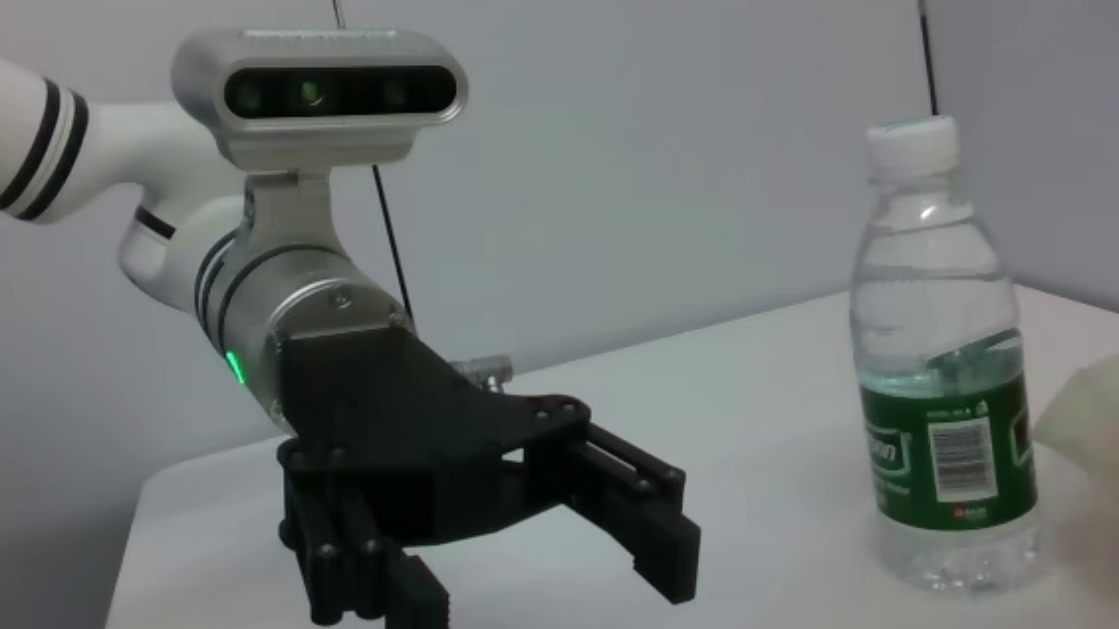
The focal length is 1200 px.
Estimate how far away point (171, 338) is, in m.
0.815
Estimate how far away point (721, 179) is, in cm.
86.6
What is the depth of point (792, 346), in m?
0.800
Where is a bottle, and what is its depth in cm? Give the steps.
Location: (945, 393)
Edge pixels: (907, 123), (971, 591)
Span in the image = √((971 - 907)² + (591 - 123)²) = 472 px
True span ≈ 17.9 cm
Distance = focal length × true span / span in the image = 1200 × 17.9 / 472 = 45.5 cm
